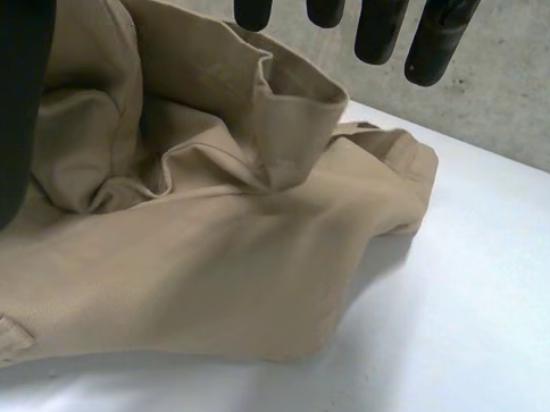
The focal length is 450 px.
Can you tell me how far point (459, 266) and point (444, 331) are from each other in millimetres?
84

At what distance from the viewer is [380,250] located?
0.33m

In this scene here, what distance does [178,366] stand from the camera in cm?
20.2

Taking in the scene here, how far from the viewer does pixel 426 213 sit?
0.41 metres

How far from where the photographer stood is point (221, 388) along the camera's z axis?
199 mm

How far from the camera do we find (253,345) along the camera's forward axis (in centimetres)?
21.3

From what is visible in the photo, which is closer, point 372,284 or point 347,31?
point 372,284

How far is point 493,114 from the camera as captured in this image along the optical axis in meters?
0.64

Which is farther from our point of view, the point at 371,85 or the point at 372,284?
the point at 371,85

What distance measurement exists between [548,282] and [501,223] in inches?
3.42

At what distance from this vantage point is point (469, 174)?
21.10 inches

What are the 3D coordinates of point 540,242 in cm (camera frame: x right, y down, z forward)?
(23.1, 3.1, 41.2)

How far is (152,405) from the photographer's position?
7.18 inches

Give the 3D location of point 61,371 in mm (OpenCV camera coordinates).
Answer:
(-90, 70, 184)

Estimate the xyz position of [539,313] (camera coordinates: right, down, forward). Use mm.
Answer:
(172, 70, 311)

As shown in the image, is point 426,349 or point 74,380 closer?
point 74,380

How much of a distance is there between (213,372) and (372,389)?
76 millimetres

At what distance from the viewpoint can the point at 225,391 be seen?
198mm

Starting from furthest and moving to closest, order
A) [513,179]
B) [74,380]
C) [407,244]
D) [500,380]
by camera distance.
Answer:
[513,179] → [407,244] → [500,380] → [74,380]

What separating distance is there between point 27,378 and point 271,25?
2.222 feet

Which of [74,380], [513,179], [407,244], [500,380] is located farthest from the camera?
[513,179]

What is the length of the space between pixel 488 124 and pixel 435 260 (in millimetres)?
389

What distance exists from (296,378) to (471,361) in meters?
0.10
